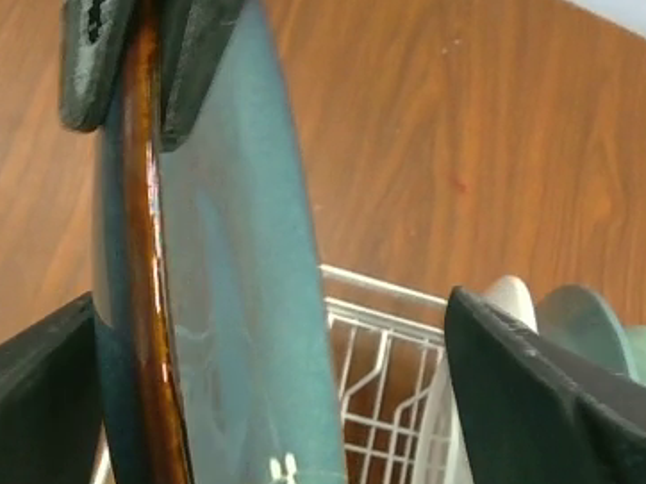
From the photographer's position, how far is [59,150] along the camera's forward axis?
47.3 centimetres

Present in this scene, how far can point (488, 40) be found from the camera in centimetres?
63.1

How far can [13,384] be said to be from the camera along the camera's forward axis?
0.09m

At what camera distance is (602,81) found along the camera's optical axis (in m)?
0.67

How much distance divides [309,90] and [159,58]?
473 millimetres

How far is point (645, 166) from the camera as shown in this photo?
2.146ft

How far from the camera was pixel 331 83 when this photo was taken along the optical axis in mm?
563

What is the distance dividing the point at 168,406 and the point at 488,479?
0.221 ft

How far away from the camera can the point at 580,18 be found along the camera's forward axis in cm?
67.9

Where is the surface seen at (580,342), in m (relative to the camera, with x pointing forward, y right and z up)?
(0.323, 0.116, -0.045)

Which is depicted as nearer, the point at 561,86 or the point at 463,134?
the point at 463,134

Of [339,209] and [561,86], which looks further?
[561,86]

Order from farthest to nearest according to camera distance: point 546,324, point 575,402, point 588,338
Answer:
1. point 546,324
2. point 588,338
3. point 575,402

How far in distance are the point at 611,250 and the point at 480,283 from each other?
0.14 metres

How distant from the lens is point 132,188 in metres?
0.08

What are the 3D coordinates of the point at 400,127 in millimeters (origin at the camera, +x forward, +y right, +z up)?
(574, 63, 93)

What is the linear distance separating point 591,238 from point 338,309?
258mm

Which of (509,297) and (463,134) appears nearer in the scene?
(509,297)

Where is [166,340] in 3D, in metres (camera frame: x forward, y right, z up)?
(0.082, -0.018, -0.011)

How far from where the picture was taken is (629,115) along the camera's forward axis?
665mm

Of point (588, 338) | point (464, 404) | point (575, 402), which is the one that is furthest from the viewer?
point (588, 338)

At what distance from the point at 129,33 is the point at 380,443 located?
0.41 m

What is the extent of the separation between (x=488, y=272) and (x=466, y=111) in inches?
5.51
